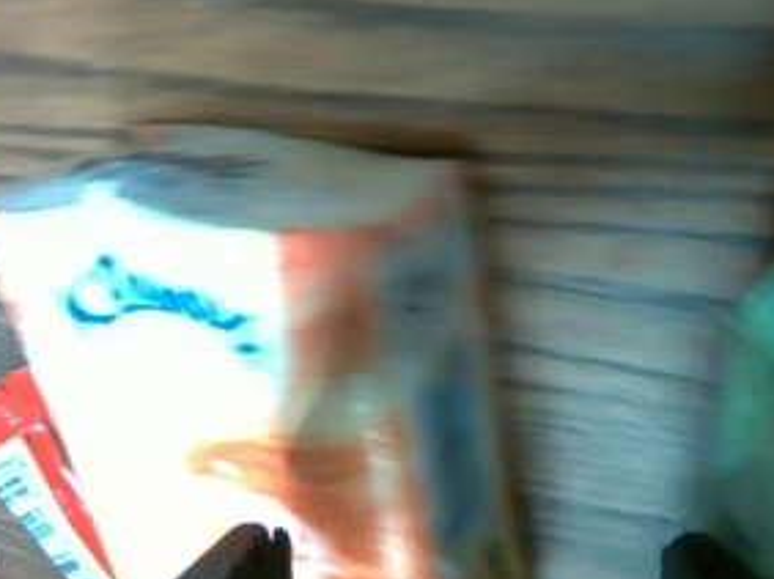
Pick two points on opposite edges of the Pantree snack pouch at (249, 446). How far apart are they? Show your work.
Physical size ≈ 5.2 cm
Edge pixels: (79, 472), (486, 410)
Size in the image = √((486 - 79)² + (472 - 410)²) = 412 px
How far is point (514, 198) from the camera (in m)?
0.103
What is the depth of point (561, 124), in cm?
9.7
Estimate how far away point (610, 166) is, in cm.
9.7
